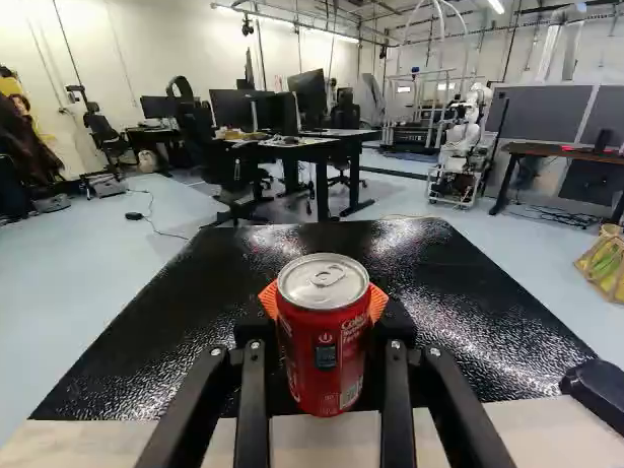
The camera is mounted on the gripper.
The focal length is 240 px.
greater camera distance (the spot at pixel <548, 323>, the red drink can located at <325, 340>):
spot at pixel <548, 323>
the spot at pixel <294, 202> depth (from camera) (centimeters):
314
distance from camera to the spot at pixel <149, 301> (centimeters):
29
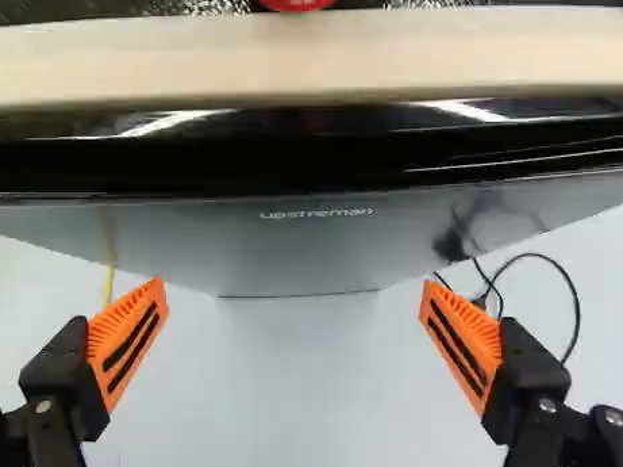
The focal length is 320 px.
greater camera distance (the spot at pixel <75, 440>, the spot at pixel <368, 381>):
spot at pixel <368, 381>
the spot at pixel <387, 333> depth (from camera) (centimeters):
92
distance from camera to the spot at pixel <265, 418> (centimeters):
84
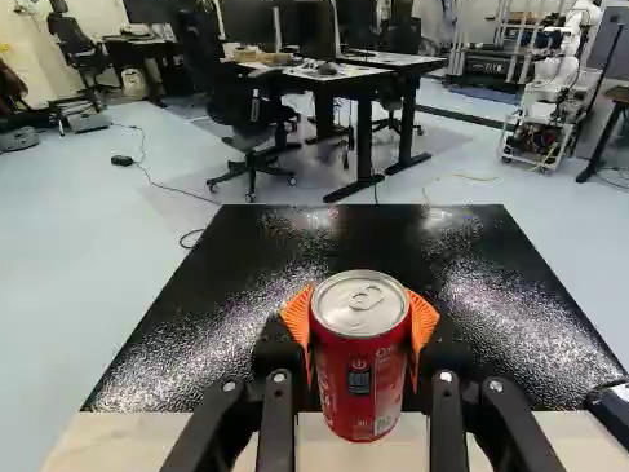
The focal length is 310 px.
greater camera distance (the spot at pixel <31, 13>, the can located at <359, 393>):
spot at pixel <31, 13>
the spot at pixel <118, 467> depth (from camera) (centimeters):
23
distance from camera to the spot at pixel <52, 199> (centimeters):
251
